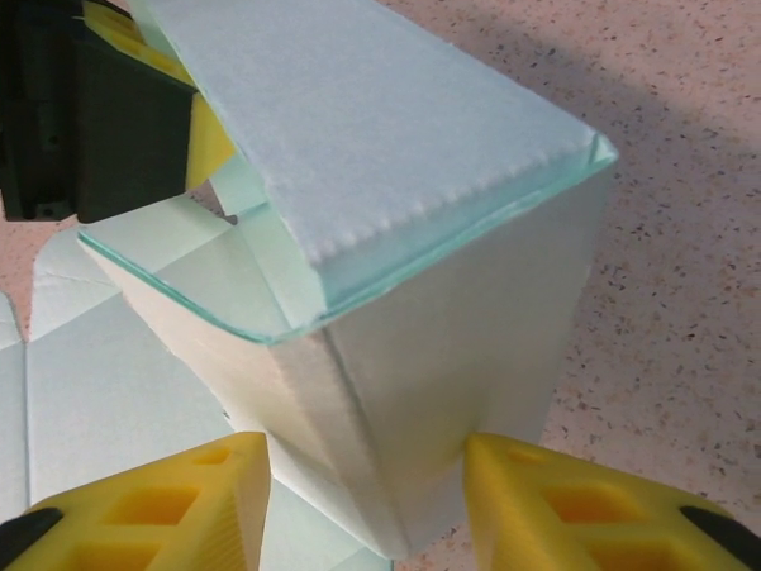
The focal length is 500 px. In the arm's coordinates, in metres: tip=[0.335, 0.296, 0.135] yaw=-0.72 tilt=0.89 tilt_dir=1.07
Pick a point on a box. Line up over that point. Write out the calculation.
Box: pixel (457, 331)
Where the gripper would land: (365, 456)
Error right in the picture ≈ 0.021 m
Error up in the picture ≈ 0.013 m
Picture right, in the arm's axes = (cos(yaw), sin(yaw)) = (cos(-0.72), sin(-0.72)) = (0.752, -0.659)
Picture up, in the arm's axes = (-sin(yaw), cos(yaw)) = (0.659, 0.752)
Move = error right × picture right + error up × picture up = 0.021 × (0.752, -0.659) + 0.013 × (0.659, 0.752) = (0.024, -0.004) m
Target = tip + move = (0.335, 0.296) + (0.024, -0.004) = (0.359, 0.292) m
Distance to move = √(0.024² + (-0.004)²) = 0.024 m
Already lined up (within 0.02 m)? 0.024 ≥ 0.02, so no
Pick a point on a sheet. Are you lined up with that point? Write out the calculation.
Sheet: pixel (27, 394)
Where the gripper would land: (365, 456)
Error right in the picture ≈ -0.153 m
Error up in the picture ≈ 0.027 m
Picture right, in the arm's axes = (cos(yaw), sin(yaw)) = (cos(-0.72), sin(-0.72)) = (0.752, -0.659)
Picture up, in the arm's axes = (-sin(yaw), cos(yaw)) = (0.659, 0.752)
Move = error right × picture right + error up × picture up = -0.153 × (0.752, -0.659) + 0.027 × (0.659, 0.752) = (-0.097, 0.121) m
Target = tip + move = (0.335, 0.296) + (-0.097, 0.121) = (0.238, 0.417) m
Distance to move = √((-0.097)² + 0.121²) = 0.155 m
Lined up (within 0.02 m)? 0.155 ≥ 0.02, so no
